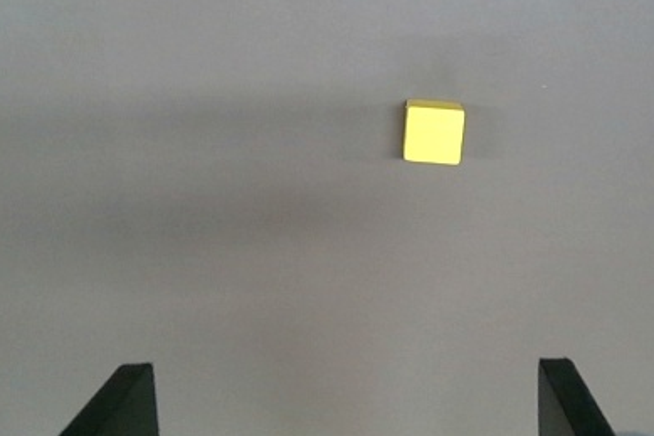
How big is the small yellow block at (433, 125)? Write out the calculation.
Actual size ≈ 5.3 cm
Edges: (432, 161), (435, 101)
Size in pixels = sqrt((435 - 432)^2 + (161 - 101)^2) = 60 px
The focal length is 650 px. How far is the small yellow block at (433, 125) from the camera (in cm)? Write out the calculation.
Depth = focal length * actual size / size in pixels = 650 * 5.3 / 60 = 57.4 cm
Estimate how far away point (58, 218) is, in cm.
64.0
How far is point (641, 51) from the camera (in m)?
0.60
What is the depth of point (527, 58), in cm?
60.6
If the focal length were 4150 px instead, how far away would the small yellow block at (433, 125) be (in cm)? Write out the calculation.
Depth = focal length * actual size / size in pixels = 4150 * 5.3 / 60 = 366.6 cm
